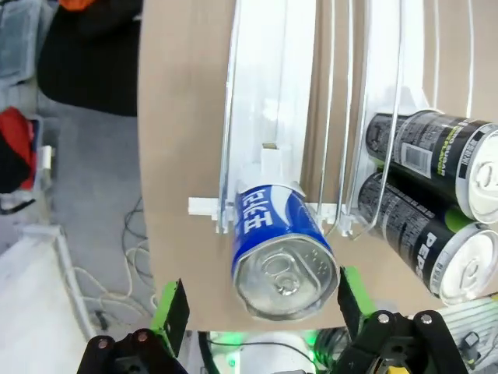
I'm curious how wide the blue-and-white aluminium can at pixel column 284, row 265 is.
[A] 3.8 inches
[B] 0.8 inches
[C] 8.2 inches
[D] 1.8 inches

[D]

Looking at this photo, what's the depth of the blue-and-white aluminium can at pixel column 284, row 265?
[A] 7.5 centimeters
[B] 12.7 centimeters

[B]

